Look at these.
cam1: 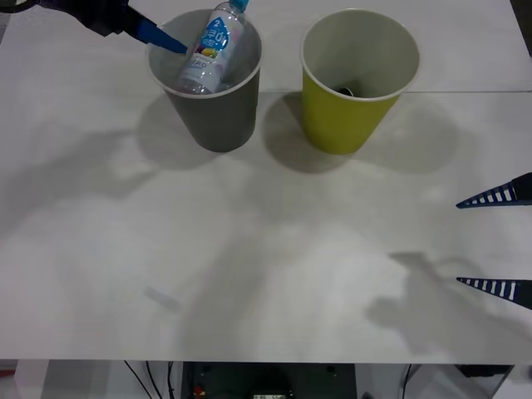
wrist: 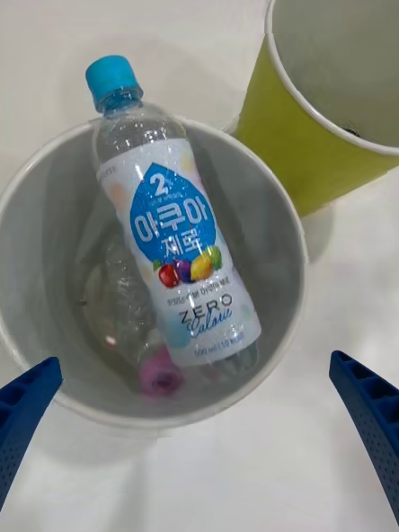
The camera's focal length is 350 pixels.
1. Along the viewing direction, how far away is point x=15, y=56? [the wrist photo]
492 millimetres
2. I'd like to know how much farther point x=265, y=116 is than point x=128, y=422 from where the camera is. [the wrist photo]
124 millimetres
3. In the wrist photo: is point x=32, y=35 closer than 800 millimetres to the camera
Yes
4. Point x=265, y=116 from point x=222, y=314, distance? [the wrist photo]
213 millimetres
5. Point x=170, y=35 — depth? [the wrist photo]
543 millimetres
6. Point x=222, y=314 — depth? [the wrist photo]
230 millimetres
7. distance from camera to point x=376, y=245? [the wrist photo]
516 millimetres
